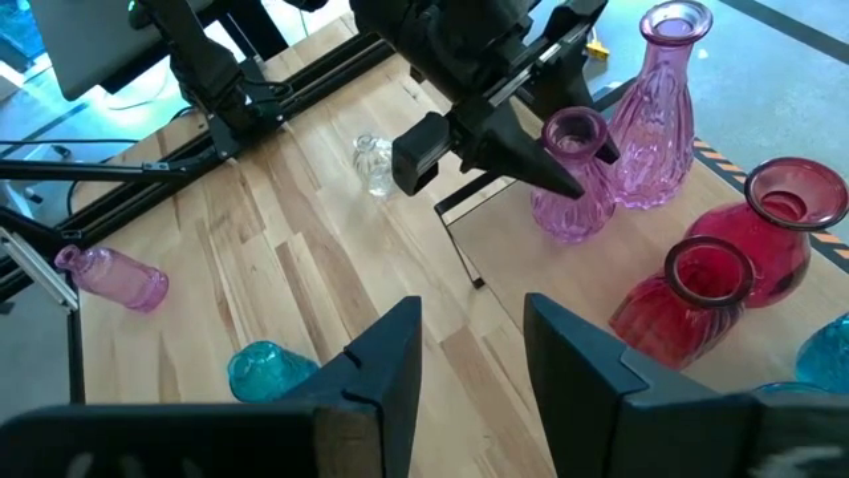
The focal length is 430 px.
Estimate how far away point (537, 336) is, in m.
0.091
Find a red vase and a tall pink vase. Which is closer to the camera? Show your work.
Red vase: pixel (797, 194), depth ≈ 21.8 cm
Tall pink vase: pixel (653, 133), depth ≈ 28.3 cm
Depths: 21.8 < 28.3
Closer to the camera: red vase
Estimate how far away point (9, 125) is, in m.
2.815
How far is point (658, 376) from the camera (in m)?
0.064
